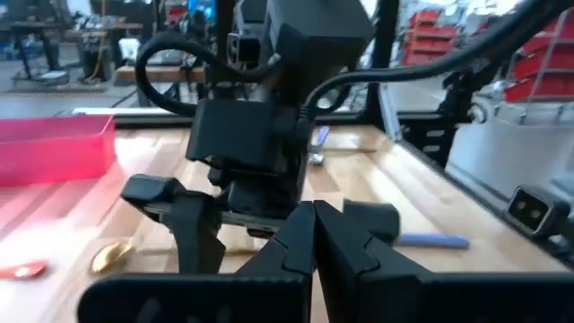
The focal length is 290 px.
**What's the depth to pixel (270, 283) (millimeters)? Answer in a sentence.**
Pixel (270, 283) lies at roughly 34 mm from the camera.

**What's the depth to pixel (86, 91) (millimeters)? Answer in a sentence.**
Pixel (86, 91) lies at roughly 4499 mm from the camera.

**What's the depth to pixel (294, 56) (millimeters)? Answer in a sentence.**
Pixel (294, 56) lies at roughly 167 mm from the camera.

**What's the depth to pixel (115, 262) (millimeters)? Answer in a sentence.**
Pixel (115, 262) lies at roughly 279 mm from the camera.

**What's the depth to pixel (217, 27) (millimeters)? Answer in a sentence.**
Pixel (217, 27) lies at roughly 554 mm from the camera.

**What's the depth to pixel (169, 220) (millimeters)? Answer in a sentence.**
Pixel (169, 220) lies at roughly 184 mm from the camera.

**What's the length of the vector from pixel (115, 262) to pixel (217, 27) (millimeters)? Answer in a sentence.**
The estimated distance from pixel (217, 27) to pixel (115, 262) is 452 mm.

